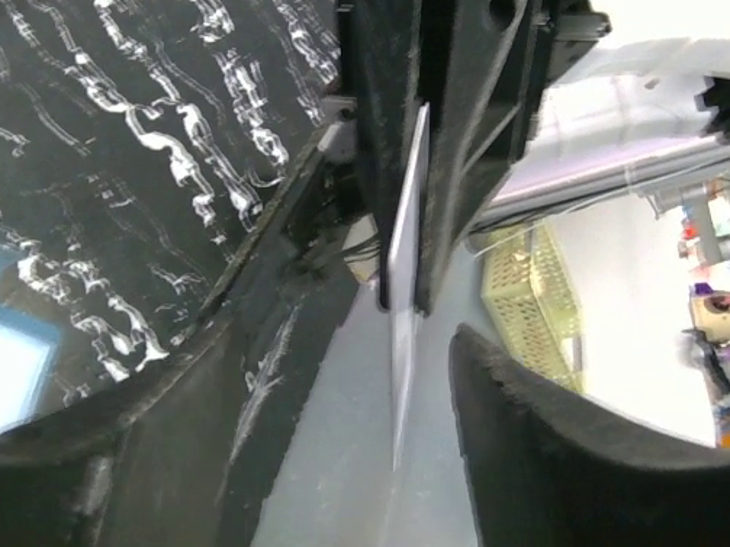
Input: From where this photo was taken, how far away is the spot at pixel (565, 32)?
A) 27.6 cm B) 13.0 cm C) 125.1 cm D) 58.8 cm
Output: A)
Input: Which has more distance from the camera: the spot at pixel (707, 202) or the spot at pixel (437, 270)?
A) the spot at pixel (437, 270) B) the spot at pixel (707, 202)
Output: B)
Input: In this image, which is closer: the spot at pixel (195, 263) or the spot at pixel (131, 485)?
A) the spot at pixel (195, 263) B) the spot at pixel (131, 485)
Output: B)
Input: The spot at pixel (60, 340) or the spot at pixel (148, 126), which one's closer?
A) the spot at pixel (60, 340) B) the spot at pixel (148, 126)
Output: A)
Input: Report the point-to-point distance between the spot at pixel (195, 263) and the spot at pixel (707, 202).
A) 74.1 cm B) 47.9 cm
Output: A)
